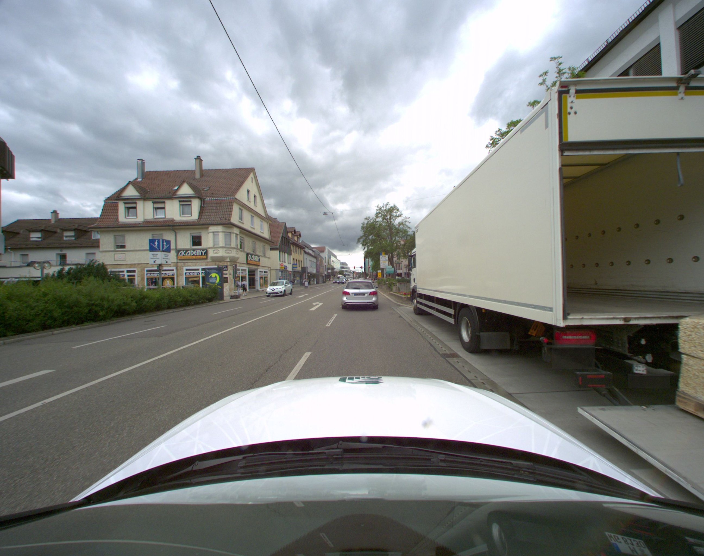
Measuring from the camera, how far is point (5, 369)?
4746mm

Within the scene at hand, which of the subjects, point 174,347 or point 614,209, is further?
point 174,347

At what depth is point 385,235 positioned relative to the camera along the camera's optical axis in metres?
61.1

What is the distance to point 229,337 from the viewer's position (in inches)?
267

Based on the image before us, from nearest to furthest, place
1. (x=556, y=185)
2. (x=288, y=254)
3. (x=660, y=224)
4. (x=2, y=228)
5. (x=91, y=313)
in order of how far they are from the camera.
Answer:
1. (x=556, y=185)
2. (x=660, y=224)
3. (x=91, y=313)
4. (x=2, y=228)
5. (x=288, y=254)

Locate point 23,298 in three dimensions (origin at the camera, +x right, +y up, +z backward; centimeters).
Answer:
(-1072, -70, -847)

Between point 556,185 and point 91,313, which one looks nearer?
point 556,185

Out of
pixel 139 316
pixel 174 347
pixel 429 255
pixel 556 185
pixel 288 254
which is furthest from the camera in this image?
pixel 288 254

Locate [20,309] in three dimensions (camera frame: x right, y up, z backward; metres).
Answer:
(-10.33, -1.00, -8.10)

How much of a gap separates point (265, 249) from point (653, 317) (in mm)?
38180

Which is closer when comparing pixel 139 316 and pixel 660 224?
pixel 660 224

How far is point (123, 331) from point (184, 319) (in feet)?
7.79

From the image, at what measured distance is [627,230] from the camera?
454cm

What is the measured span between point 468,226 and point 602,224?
2.54 m

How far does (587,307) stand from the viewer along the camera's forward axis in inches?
132

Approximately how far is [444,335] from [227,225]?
25.2 metres

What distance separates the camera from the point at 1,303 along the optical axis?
24.9 feet

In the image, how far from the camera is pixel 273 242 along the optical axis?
3876 cm

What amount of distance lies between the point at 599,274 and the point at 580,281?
0.45 m

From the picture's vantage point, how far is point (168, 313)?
13463 mm

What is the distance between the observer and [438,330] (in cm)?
750

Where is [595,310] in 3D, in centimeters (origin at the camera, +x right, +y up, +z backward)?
(270, -38, -299)

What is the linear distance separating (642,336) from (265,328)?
794cm
